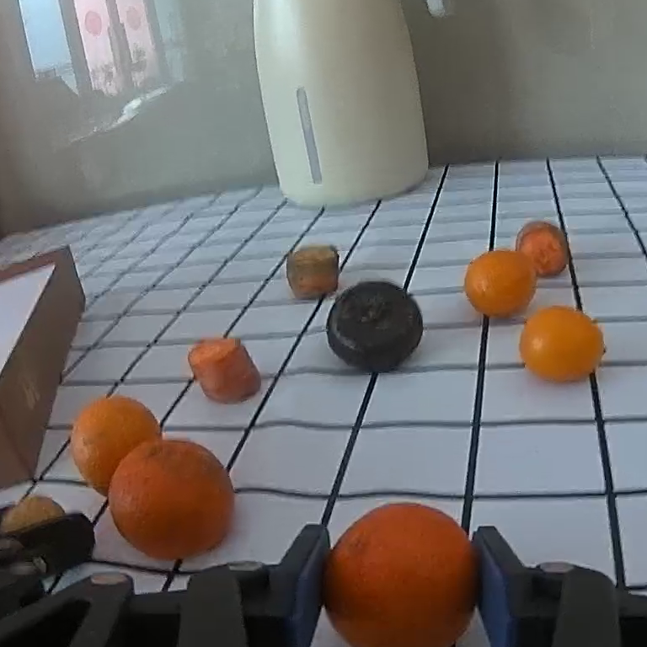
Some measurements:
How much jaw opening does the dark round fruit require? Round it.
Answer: 4 centimetres
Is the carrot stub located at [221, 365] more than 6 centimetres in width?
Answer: no
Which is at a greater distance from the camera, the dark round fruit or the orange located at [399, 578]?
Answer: the dark round fruit
